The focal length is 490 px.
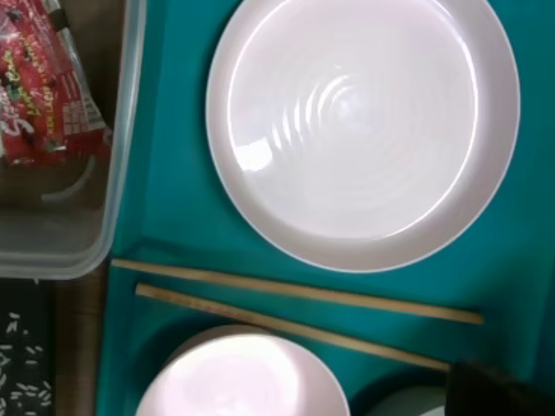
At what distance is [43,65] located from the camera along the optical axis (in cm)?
24.8

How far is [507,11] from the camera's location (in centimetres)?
32.4

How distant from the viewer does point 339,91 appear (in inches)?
11.86

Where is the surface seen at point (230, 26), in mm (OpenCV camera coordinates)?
(-26, -100, 267)

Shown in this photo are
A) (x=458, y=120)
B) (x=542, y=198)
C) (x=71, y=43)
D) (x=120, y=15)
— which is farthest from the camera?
(x=542, y=198)

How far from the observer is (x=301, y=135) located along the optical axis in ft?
0.979

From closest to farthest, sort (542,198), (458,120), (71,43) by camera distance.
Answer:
1. (71,43)
2. (458,120)
3. (542,198)

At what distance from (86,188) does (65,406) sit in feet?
0.440

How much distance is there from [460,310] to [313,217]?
121 millimetres

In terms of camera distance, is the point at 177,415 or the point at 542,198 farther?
the point at 542,198

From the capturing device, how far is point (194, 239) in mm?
294

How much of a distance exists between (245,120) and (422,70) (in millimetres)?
114

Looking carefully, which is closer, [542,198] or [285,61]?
[285,61]

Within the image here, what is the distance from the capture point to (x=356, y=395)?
1.086 ft

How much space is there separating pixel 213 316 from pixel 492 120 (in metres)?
0.210

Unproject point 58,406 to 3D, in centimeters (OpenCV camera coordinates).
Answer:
(-13.3, 12.1, 28.4)

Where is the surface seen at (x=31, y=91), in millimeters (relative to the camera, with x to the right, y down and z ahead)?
(-133, -63, 249)

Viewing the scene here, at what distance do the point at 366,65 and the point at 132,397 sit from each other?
247mm

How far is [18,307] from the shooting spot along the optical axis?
269mm

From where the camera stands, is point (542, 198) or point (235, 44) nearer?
point (235, 44)

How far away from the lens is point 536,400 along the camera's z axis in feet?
0.260

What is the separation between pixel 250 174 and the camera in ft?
0.956

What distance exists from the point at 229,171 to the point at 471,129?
0.156 meters
